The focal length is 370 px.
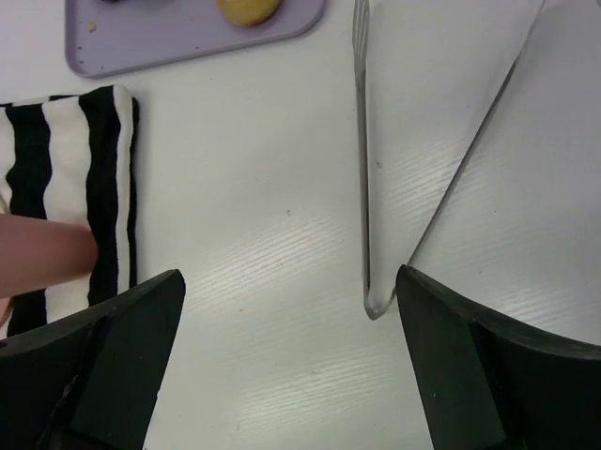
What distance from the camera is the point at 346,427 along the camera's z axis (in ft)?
1.03

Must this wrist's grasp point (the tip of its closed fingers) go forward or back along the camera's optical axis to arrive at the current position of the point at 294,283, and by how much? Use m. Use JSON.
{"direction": "forward", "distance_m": 0.186}

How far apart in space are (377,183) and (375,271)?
75 millimetres

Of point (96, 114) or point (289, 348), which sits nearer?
point (289, 348)

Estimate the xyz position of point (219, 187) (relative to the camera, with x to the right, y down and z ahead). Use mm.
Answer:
(-81, -40, 363)

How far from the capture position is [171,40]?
0.39 meters

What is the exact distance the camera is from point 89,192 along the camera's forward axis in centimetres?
39.8

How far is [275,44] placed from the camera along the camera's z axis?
352 millimetres

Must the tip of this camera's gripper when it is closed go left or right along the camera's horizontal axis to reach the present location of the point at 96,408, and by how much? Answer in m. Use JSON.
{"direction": "left", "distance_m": 0.044}

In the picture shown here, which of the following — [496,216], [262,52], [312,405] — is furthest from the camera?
[262,52]

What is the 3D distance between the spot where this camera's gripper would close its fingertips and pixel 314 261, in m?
0.18

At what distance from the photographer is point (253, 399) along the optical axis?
34.3 cm

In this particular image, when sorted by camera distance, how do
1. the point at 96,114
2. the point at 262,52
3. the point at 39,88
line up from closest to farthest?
the point at 262,52 < the point at 96,114 < the point at 39,88

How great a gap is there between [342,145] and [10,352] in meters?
0.29

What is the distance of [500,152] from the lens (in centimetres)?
29.0

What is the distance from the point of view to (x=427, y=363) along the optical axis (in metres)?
0.12

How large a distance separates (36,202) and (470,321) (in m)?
0.48

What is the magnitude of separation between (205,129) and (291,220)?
0.13 meters

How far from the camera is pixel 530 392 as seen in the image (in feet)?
0.21

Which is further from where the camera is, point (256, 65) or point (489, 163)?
point (256, 65)

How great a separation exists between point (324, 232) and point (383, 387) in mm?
140

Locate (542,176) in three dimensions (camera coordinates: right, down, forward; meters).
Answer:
(0.183, -0.039, 0.280)

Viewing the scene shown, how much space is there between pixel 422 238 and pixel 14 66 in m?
0.52

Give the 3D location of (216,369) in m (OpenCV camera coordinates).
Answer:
(-0.083, 0.137, 0.355)

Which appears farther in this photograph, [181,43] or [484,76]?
[181,43]

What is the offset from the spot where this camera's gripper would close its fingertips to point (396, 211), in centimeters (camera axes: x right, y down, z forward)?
(8.4, -3.3, 16.2)

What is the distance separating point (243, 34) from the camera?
0.36 metres
